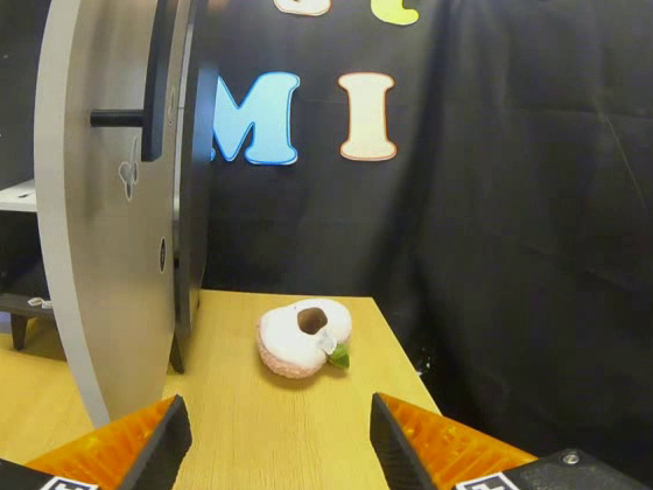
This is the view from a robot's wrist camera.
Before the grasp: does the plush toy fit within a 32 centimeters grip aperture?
Yes.

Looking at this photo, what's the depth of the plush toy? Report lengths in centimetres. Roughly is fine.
60

